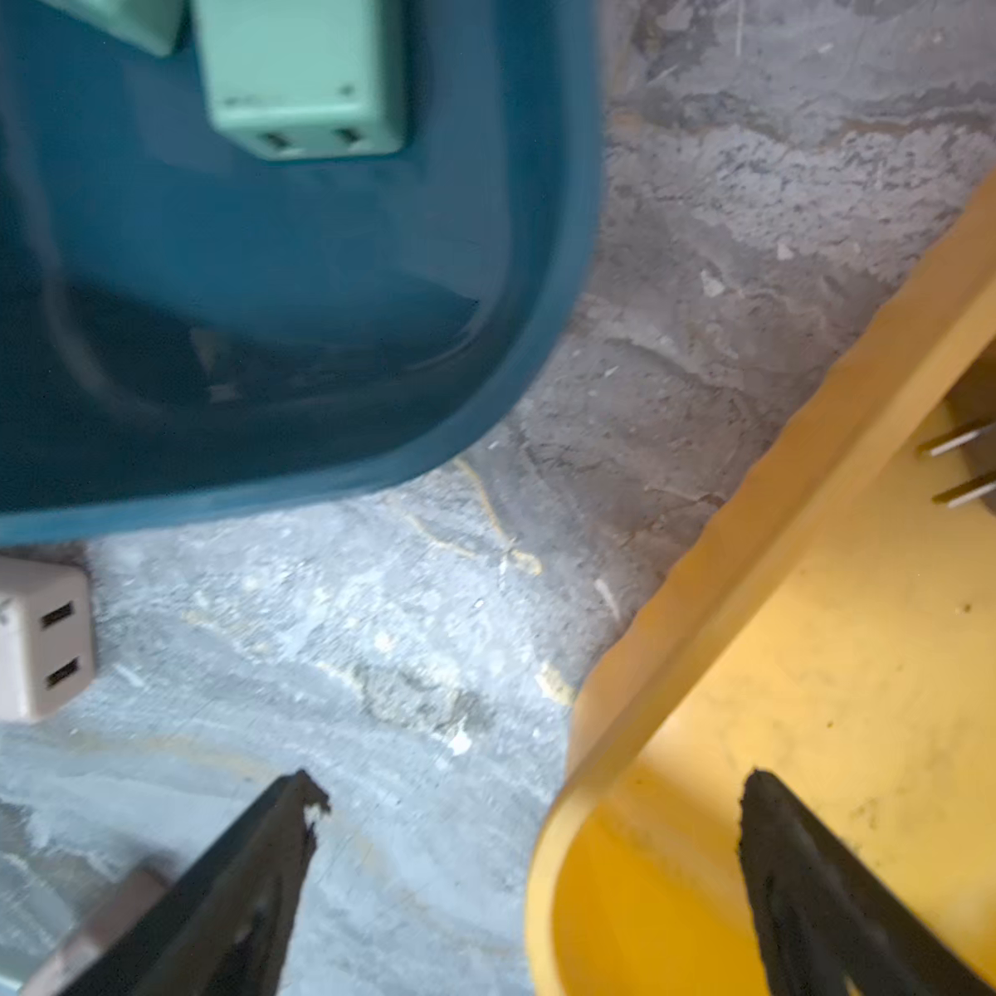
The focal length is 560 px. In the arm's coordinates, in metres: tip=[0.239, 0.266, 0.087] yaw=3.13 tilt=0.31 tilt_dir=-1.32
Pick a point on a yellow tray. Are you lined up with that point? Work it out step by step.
Yellow tray: at (886, 732)
Spot straight below the gripper: (560, 629)
Offset right in the picture ≈ 0.096 m
Offset up in the picture ≈ -0.026 m
Picture right, in the arm's axes = (cos(yaw), sin(yaw)) = (cos(3.13), sin(3.13)) = (-1.000, 0.012)
Picture up, in the arm's axes = (-sin(yaw), cos(yaw)) = (-0.012, -1.000)
Move = offset right · picture right + offset up · picture up = 0.096 · (-1.000, 0.012) + (-0.026) · (-0.012, -1.000) = (-0.096, 0.027) m
New position = tip + move = (0.239, 0.266) + (-0.096, 0.027) = (0.143, 0.293) m
Distance to move = √((-0.096)² + 0.027²) = 0.100 m
Lined up (within 0.02 m)? 0.100 ≥ 0.02, so no
